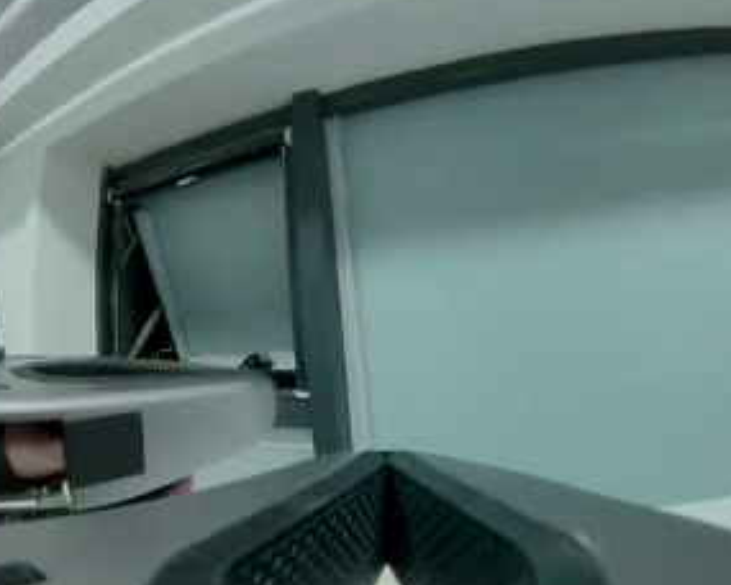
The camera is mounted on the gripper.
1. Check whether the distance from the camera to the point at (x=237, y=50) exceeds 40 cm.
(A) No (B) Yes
B
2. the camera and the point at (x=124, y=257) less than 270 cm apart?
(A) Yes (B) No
A
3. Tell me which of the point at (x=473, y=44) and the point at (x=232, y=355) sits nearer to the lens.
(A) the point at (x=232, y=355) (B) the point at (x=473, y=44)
B
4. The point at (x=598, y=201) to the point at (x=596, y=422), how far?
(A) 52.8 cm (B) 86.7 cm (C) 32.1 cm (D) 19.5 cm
A
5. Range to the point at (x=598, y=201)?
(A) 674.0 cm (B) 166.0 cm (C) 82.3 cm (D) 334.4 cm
C
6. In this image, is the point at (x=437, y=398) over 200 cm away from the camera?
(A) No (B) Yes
A
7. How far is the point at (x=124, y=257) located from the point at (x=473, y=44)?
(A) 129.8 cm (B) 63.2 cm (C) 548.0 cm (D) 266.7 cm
A
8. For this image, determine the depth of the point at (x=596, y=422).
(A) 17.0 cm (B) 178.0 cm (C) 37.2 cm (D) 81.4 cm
D
